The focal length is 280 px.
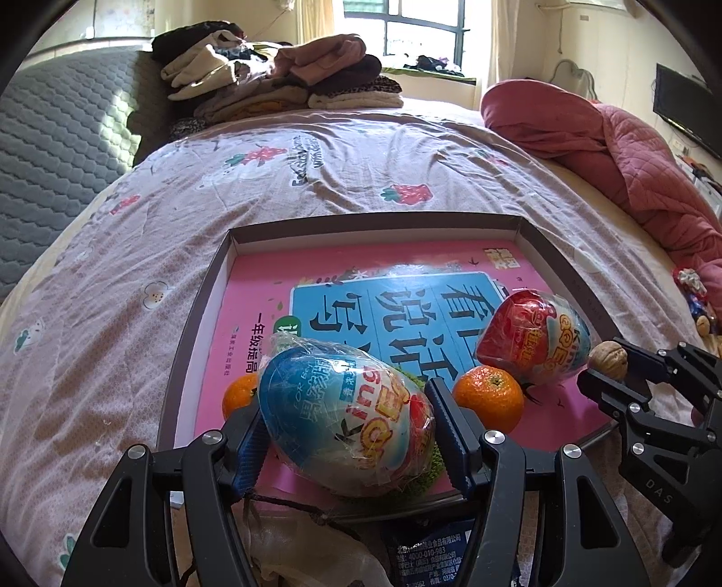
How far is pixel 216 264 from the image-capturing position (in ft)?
0.67

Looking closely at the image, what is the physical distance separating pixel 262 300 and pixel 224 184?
26.0cm

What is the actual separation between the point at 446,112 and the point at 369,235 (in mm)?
1062

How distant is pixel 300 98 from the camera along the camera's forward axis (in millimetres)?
858

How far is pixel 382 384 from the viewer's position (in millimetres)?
84

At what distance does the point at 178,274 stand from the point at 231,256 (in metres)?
0.06

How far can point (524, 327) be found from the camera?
13.0 cm

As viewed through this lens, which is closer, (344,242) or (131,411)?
(131,411)

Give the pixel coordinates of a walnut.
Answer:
(609,359)

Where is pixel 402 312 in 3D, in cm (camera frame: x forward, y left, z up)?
(19.6, -3.2, -0.2)

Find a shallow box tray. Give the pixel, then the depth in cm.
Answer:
(205, 289), 18.3 cm

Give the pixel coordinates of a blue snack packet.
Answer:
[429,551]

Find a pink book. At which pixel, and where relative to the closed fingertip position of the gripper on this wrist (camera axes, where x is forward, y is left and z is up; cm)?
[253, 298], offset (7.7, 8.1, 4.3)

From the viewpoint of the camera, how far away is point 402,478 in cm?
8.2

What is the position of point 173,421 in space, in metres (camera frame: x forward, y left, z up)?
(0.118, 0.099, -0.061)

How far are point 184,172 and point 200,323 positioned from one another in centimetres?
42.3

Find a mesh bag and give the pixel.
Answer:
(307,547)

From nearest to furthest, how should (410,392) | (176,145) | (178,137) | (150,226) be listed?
(410,392) → (150,226) → (176,145) → (178,137)

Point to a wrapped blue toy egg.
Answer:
(343, 411)

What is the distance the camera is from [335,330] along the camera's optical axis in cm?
18.6

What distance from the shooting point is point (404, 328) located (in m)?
0.19

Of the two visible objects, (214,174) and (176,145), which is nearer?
(214,174)

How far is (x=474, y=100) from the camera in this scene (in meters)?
2.04
